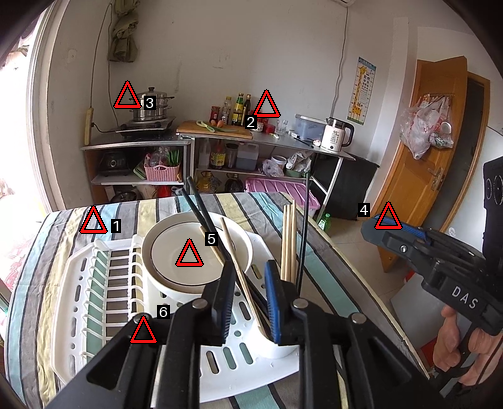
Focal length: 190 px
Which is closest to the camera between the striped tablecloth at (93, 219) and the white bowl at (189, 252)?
The white bowl.
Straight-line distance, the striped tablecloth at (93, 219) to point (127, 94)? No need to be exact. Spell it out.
One thousand two hundred ninety-three millimetres.
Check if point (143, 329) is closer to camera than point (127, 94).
Yes.
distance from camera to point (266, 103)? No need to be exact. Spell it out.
One thousand three hundred nineteen millimetres.
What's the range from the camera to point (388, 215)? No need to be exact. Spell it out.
One thousand five hundred twenty-nine millimetres.
